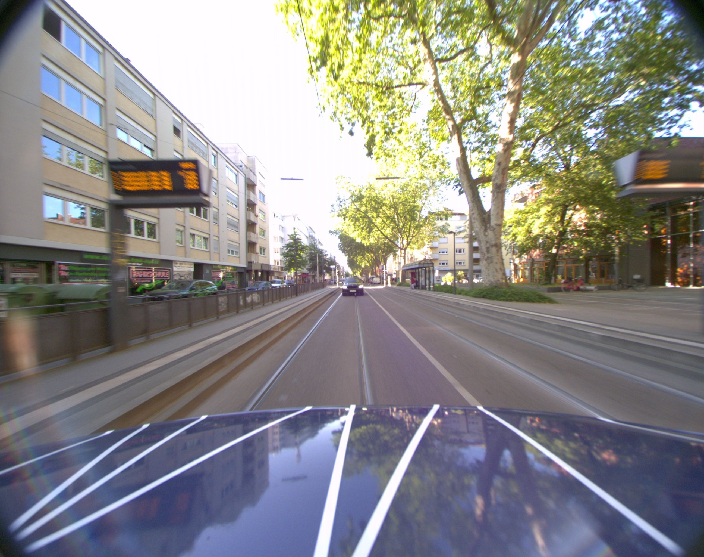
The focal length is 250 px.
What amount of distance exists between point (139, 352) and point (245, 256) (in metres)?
27.6

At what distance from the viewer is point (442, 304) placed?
13731 millimetres

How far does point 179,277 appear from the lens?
1932cm

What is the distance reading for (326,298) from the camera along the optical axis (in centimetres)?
1912

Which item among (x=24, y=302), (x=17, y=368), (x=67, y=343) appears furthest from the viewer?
(x=24, y=302)

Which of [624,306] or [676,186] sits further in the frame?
[624,306]

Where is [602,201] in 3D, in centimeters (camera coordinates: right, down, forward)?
(1816, -581, 1799)

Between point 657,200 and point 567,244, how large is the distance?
23911 millimetres

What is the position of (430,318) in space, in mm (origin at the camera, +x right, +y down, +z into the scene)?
(3149, 1518, 10137)

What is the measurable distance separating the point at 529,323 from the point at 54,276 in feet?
63.0

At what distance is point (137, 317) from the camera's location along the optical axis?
5240mm

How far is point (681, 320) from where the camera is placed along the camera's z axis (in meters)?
8.30

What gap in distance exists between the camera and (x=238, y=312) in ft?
32.4

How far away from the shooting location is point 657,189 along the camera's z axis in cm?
455

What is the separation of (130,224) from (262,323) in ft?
58.9

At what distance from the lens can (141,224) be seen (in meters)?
18.3

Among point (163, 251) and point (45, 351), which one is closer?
point (45, 351)

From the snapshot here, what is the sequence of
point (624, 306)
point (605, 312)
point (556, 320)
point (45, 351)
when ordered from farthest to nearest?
point (624, 306), point (605, 312), point (556, 320), point (45, 351)

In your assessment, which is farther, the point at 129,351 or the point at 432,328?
the point at 432,328

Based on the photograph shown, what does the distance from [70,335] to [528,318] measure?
422 inches

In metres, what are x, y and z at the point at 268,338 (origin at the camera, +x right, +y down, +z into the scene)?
(-2.13, 1.42, 6.21)

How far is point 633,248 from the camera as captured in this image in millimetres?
22348

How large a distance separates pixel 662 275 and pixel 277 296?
33.5 metres
